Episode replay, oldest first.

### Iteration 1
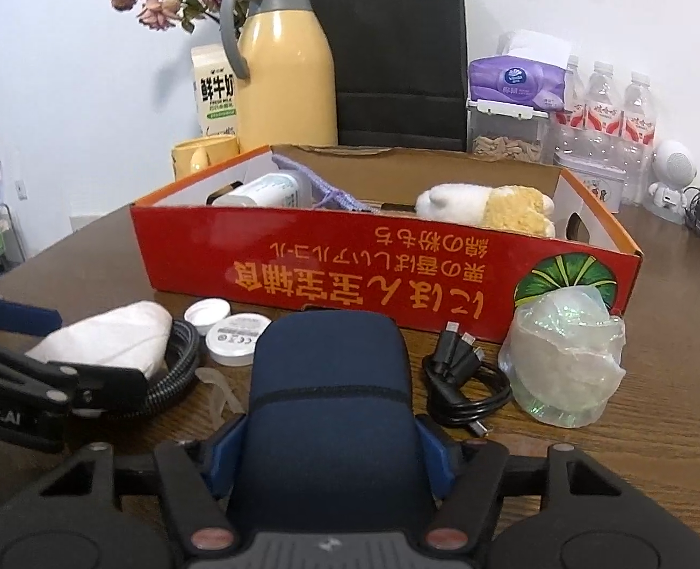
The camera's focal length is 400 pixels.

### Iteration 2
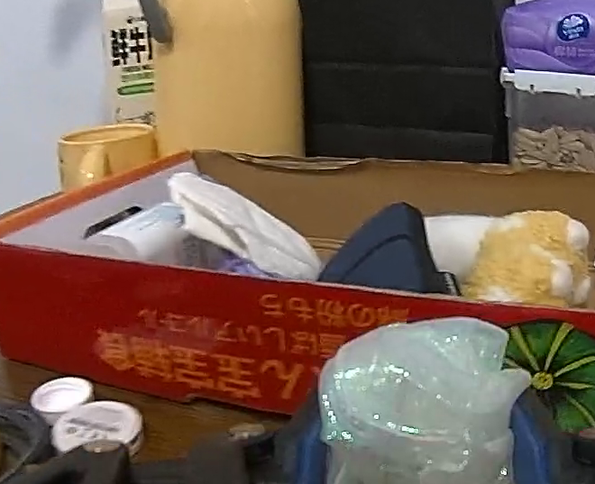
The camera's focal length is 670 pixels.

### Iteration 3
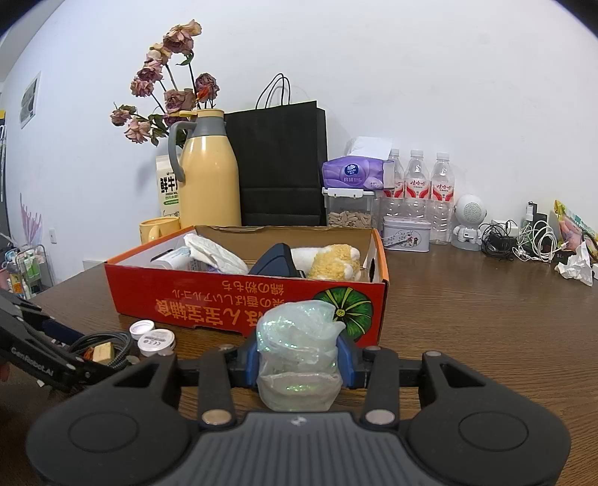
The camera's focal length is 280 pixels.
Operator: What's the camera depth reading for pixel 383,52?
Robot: 52.9 cm.
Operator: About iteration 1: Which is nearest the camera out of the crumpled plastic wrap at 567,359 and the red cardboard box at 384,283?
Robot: The crumpled plastic wrap.
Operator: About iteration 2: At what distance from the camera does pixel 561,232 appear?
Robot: 33.6 cm.
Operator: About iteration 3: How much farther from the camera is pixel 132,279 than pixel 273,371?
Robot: 15.7 cm.
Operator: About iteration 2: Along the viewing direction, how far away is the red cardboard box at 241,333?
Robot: 27.0 cm.
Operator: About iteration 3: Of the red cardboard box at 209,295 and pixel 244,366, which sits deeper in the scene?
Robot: The red cardboard box at 209,295.
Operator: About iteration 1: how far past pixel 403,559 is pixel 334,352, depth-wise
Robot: 8.6 cm.
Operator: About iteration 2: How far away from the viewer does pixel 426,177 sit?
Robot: 44.9 cm.
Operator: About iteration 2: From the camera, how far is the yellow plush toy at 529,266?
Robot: 30.5 cm.
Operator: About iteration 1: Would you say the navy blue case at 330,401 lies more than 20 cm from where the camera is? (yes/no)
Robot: No.
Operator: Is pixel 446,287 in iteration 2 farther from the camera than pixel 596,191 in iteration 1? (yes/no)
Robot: No.
